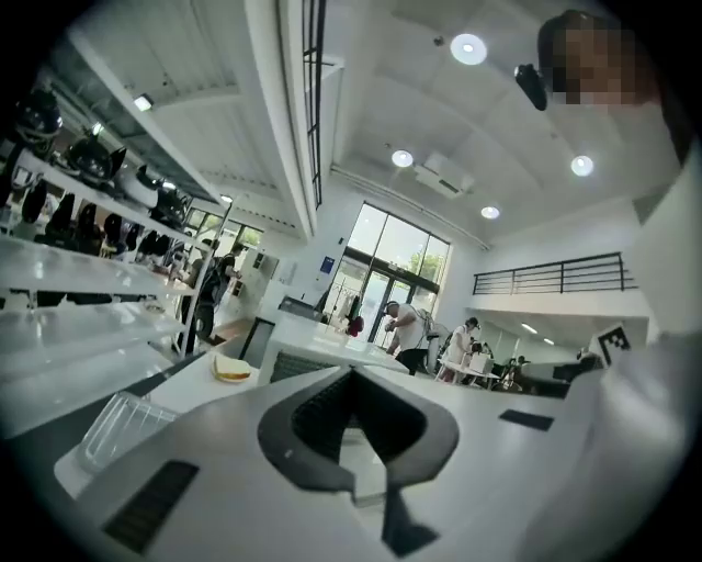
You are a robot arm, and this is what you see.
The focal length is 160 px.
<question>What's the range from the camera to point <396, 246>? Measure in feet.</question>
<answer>17.2 feet</answer>
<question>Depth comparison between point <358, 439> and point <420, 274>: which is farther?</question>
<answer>Point <420, 274></answer>
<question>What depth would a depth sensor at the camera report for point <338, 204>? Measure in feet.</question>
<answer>15.9 feet</answer>
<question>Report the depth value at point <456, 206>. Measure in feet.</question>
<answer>15.9 feet</answer>
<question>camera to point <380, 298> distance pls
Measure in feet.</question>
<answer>16.7 feet</answer>
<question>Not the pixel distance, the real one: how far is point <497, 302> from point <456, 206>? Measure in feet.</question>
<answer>11.2 feet</answer>
